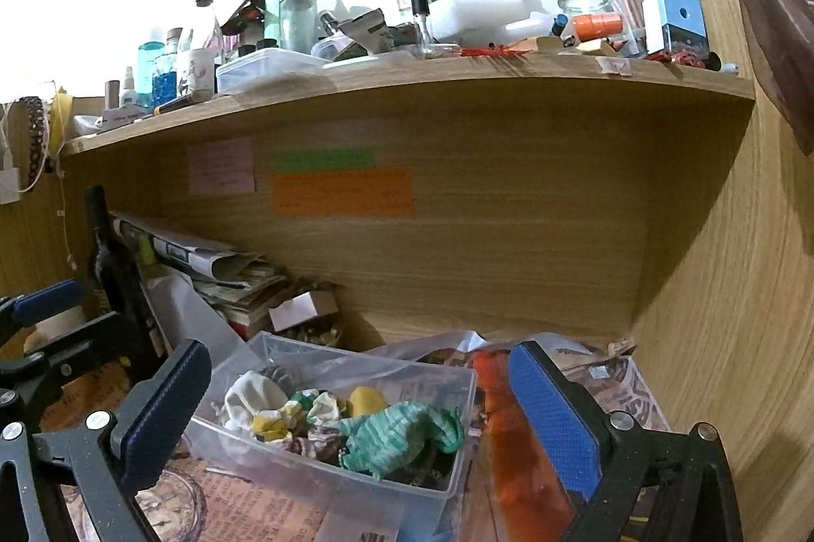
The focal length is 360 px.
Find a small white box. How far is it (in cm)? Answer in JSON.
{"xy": [311, 305], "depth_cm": 45.4}
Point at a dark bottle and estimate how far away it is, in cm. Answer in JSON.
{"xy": [113, 268], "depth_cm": 37.4}
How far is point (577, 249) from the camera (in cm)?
38.1
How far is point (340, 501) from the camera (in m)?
0.232
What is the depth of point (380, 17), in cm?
18.3
